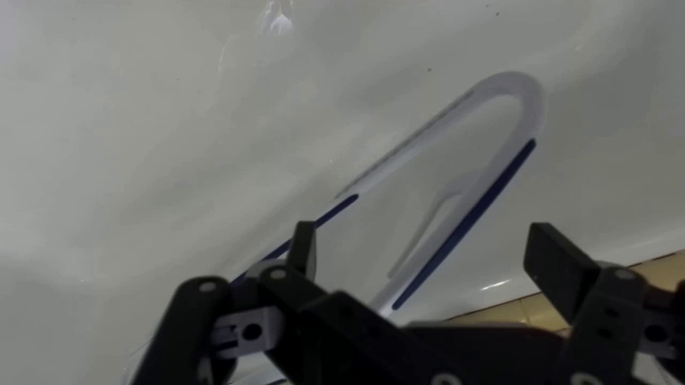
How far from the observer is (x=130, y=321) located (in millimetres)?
462

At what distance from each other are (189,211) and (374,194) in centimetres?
21.3

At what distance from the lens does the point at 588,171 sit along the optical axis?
0.272 m

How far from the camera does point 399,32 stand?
0.307 meters

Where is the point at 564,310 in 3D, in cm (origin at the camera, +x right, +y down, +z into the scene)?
(7.4, 3.9, 13.3)

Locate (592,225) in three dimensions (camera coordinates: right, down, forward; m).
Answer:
(0.161, 0.020, 0.256)

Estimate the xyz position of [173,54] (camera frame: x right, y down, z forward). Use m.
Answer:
(-0.137, -0.112, 0.313)

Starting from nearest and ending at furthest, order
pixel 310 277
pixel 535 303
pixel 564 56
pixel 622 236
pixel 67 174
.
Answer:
pixel 310 277 < pixel 622 236 < pixel 535 303 < pixel 564 56 < pixel 67 174

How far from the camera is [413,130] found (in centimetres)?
36.5

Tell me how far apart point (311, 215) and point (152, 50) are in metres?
0.208

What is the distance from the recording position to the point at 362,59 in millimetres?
321

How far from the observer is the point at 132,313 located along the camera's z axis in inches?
18.40

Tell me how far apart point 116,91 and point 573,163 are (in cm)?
36.6

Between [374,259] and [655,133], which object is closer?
[655,133]

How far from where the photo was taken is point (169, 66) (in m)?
0.320

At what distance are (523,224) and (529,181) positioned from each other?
3.4 centimetres

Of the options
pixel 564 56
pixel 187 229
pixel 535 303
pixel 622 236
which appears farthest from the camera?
pixel 187 229

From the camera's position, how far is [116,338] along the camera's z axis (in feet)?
1.494

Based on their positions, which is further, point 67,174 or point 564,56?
point 67,174

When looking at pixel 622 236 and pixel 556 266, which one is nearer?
pixel 556 266

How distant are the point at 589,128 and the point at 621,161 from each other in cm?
3.4

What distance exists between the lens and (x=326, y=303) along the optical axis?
0.094m
